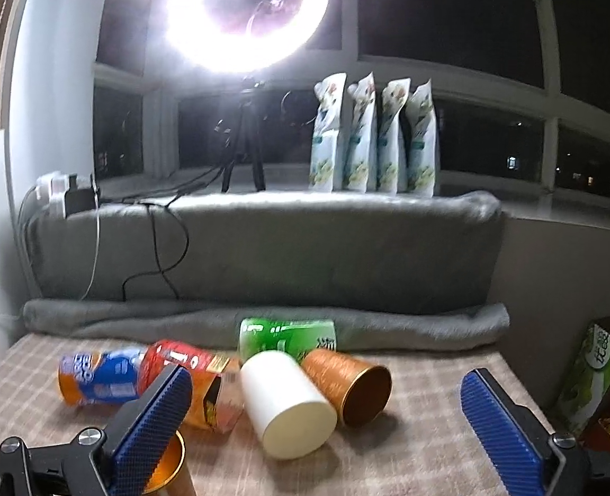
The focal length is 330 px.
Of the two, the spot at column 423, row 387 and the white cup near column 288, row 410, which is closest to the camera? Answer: The white cup near column 288, row 410
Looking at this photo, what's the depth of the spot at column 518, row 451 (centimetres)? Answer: 5.9 cm
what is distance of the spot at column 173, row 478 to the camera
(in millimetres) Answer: 158 mm
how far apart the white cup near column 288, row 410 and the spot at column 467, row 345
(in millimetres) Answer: 289 mm
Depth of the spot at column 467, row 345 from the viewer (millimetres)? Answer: 401 mm
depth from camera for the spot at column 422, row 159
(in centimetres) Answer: 58.1 cm
